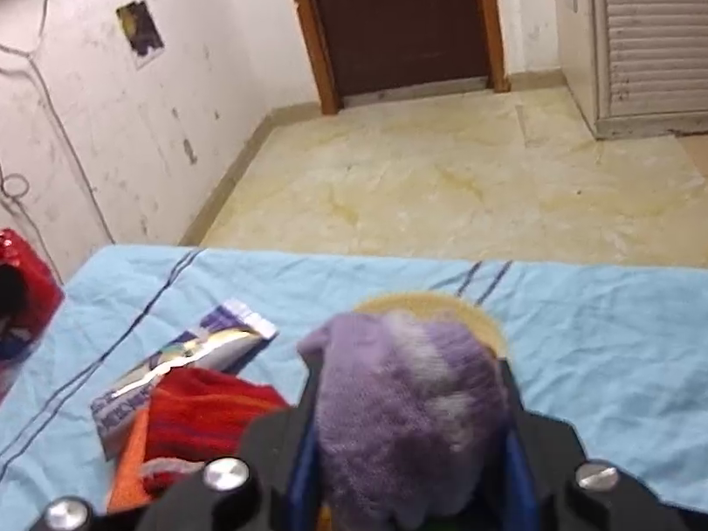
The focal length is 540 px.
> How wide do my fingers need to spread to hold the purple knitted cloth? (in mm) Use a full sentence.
The estimated width of the purple knitted cloth is 34 mm.
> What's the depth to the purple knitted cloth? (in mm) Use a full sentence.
The purple knitted cloth has a depth from the camera of 90 mm.
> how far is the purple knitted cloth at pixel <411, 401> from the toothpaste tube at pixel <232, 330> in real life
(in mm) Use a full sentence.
The distance separating the toothpaste tube at pixel <232, 330> and the purple knitted cloth at pixel <411, 401> is roughly 222 mm.
